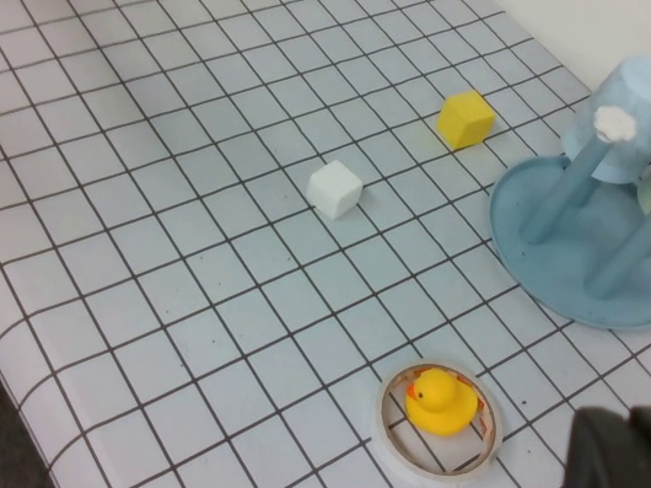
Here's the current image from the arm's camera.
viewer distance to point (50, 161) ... 23.1 inches
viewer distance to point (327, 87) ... 27.4 inches
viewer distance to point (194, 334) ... 20.7 inches
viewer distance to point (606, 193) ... 26.9 inches
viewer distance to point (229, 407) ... 19.7 inches
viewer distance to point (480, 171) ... 26.5 inches
